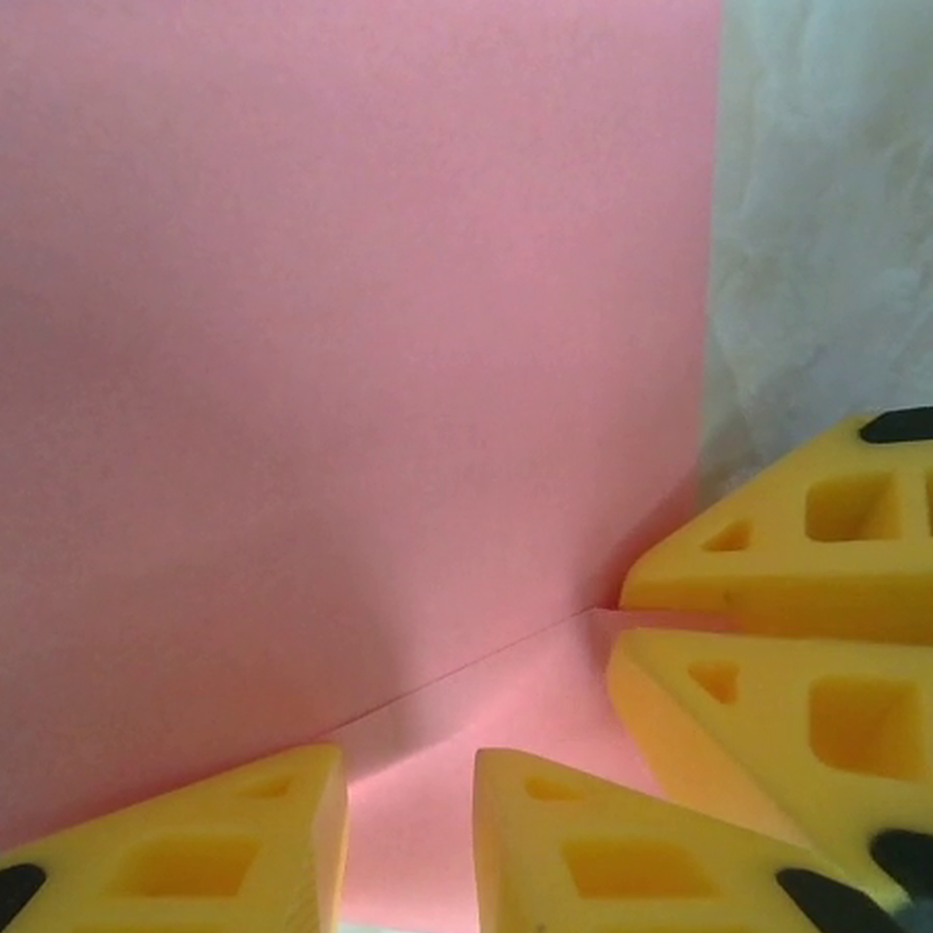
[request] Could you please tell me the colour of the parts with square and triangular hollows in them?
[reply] Yellow
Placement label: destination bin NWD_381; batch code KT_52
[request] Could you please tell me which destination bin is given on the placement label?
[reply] The destination bin is NWD_381.
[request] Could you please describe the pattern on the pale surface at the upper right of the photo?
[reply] It has a cloudy, marble-like pattern.
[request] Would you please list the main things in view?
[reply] Yellow gripper fingers, pink sheet-like surfaces, marbled surface
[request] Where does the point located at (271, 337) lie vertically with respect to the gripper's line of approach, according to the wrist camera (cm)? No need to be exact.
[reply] up: 5
